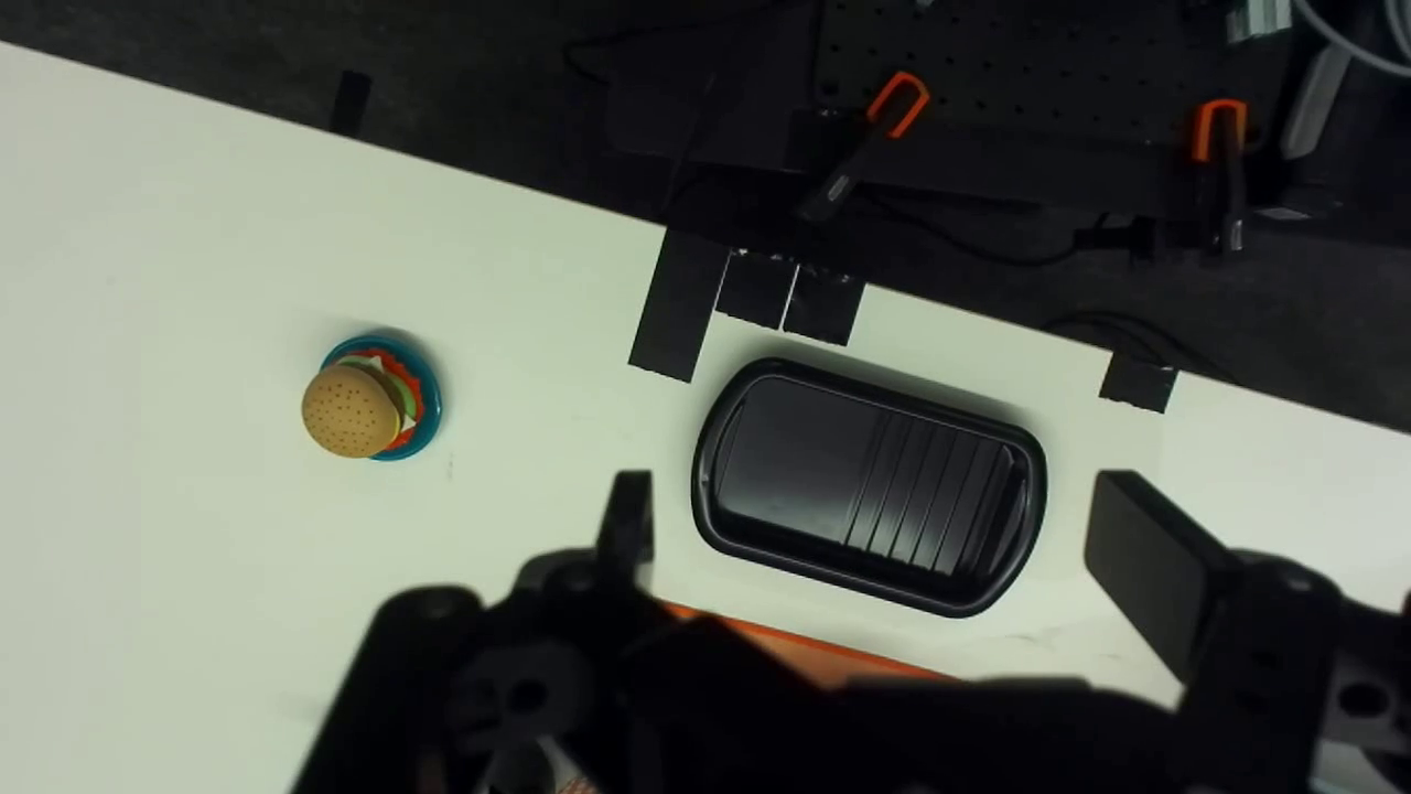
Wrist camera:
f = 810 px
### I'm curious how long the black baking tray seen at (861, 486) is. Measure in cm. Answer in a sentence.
A ruler laid along the black baking tray seen at (861, 486) would read about 26cm.

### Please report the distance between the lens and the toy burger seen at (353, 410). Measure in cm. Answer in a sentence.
The range from the camera to the toy burger seen at (353, 410) is 57cm.

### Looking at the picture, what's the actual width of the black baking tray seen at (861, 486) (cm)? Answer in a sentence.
The real-world width of the black baking tray seen at (861, 486) is close to 15cm.

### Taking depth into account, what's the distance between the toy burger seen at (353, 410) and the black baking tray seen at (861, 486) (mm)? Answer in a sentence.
A string stretched from the toy burger seen at (353, 410) to the black baking tray seen at (861, 486) would measure 375mm.

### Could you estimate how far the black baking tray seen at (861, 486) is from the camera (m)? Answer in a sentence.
From where the picture was taken, the black baking tray seen at (861, 486) is about 0.62m away.

